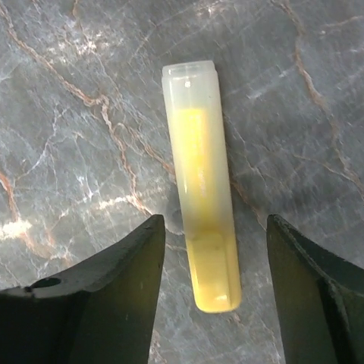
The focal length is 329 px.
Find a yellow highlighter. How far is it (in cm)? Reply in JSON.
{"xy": [202, 190], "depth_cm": 14.3}
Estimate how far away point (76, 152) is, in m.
0.16
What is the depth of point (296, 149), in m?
0.15
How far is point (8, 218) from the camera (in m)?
0.17
